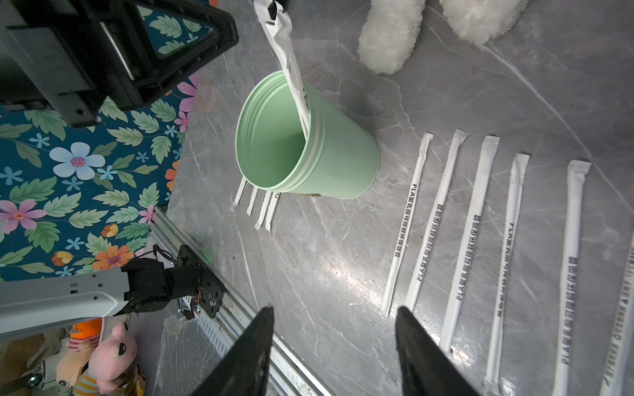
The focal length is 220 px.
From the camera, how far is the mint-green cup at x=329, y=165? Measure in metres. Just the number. 0.220
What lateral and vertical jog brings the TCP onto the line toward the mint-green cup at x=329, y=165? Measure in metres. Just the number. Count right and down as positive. 0.001, -0.012
